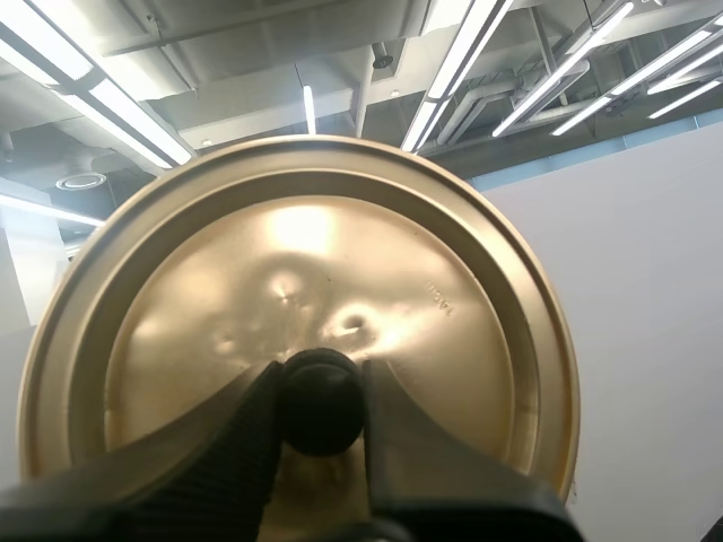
[request] Measure the straight-line distance from the golden metal lid seen at (339, 260) to the point at (668, 40). Answer in cm. Leave out the unit.
[reply] 538
[request] Which sits further from the lens, the golden metal lid seen at (339, 260) or the point at (7, 299)?
[reply] point at (7, 299)
[request] How far apart, point to point, are the point at (159, 112) and the point at (7, 145), in cm? Leave out the unit.
[reply] 105
[request] Estimate how far from the lens the point at (286, 97) is. Answer in cm. Leave out the unit.
[reply] 319
